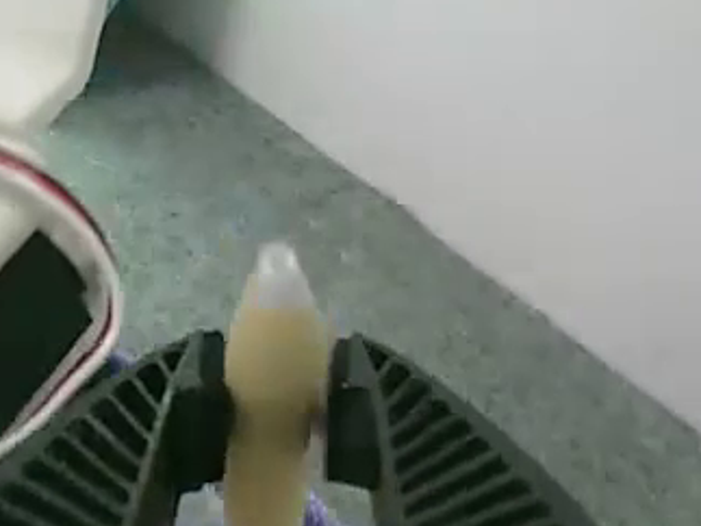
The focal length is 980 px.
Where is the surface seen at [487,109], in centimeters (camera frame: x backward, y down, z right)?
(-54.1, -8.5, 7.6)

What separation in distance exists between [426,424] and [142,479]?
0.031 metres

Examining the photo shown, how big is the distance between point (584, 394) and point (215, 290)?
0.609ft

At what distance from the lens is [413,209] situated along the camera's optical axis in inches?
23.64

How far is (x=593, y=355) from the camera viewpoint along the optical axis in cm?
51.3

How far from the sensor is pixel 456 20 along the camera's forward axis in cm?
53.2

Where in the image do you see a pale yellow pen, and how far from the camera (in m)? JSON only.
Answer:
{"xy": [270, 461], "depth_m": 0.130}

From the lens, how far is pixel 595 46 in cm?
48.7

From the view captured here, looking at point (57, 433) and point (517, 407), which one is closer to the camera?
point (57, 433)

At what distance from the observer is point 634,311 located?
0.529 m

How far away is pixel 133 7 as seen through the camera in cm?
67.9

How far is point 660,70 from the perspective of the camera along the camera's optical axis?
18.52 inches

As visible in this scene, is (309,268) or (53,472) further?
(309,268)

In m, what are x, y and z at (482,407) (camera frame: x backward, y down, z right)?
(-0.463, 0.066, 0.061)

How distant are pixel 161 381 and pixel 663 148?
41.2 centimetres

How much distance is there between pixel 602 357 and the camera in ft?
1.685

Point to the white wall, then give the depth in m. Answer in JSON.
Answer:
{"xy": [641, 83], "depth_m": 0.479}

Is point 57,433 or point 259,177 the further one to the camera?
point 259,177

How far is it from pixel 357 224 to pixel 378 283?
4.8 centimetres
